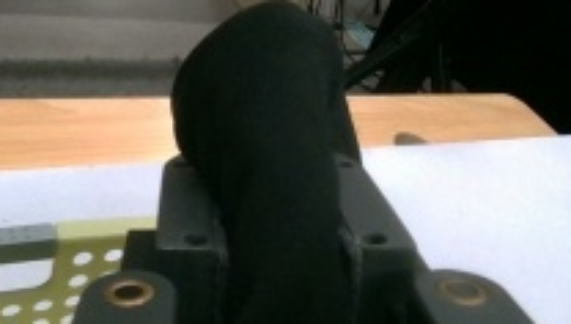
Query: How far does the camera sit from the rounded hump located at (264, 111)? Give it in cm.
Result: 9.6 cm.
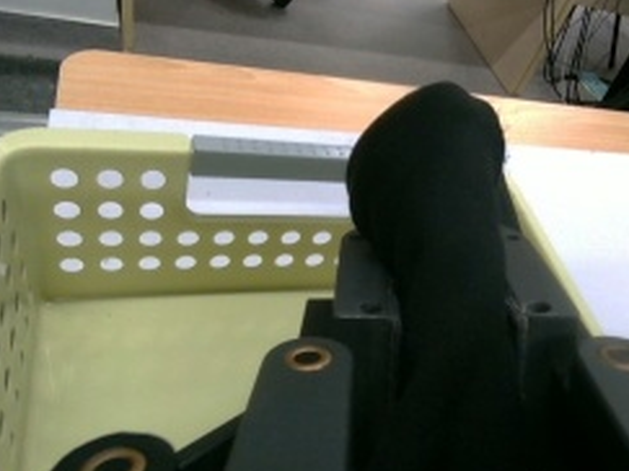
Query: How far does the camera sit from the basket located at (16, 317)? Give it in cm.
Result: 20.5 cm.
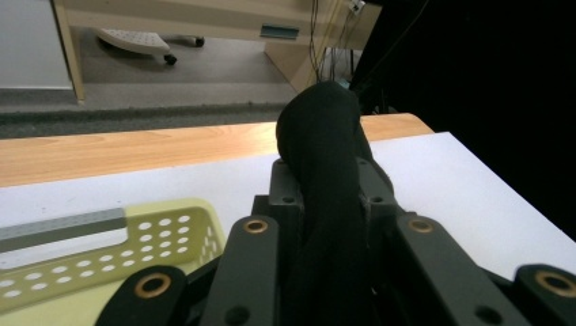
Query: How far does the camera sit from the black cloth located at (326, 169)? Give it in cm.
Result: 8.8 cm.
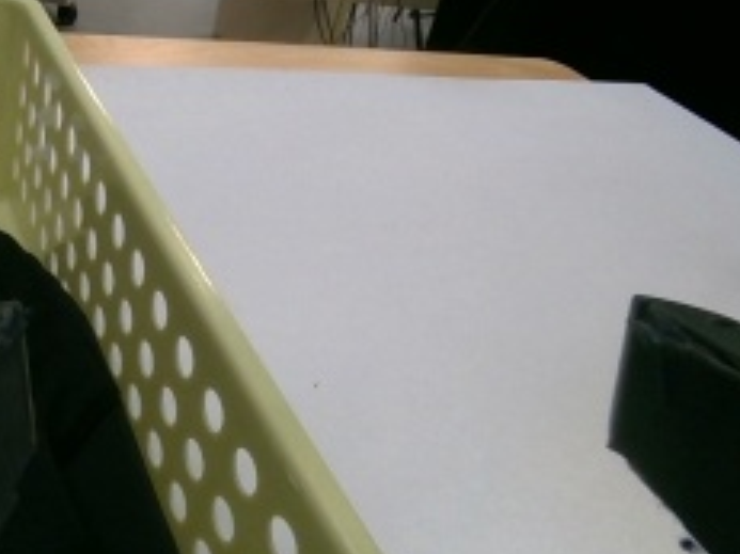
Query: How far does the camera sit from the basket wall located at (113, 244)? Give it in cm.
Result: 17.1 cm.
